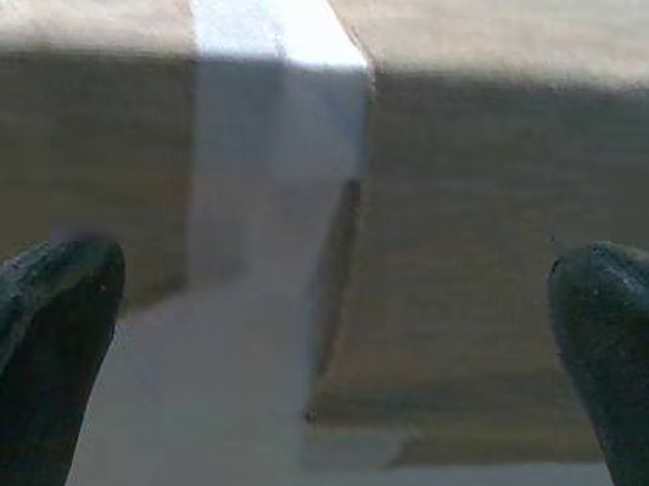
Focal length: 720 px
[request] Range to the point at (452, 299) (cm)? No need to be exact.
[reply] roughly 23 centimetres
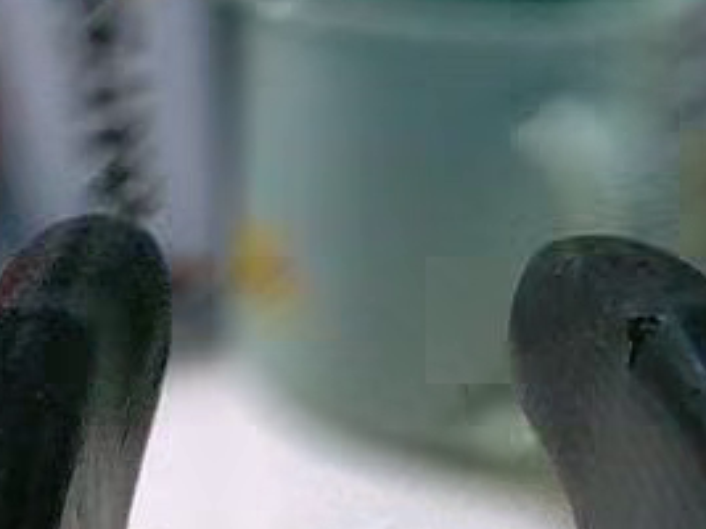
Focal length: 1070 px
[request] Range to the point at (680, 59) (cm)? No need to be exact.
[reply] roughly 24 centimetres
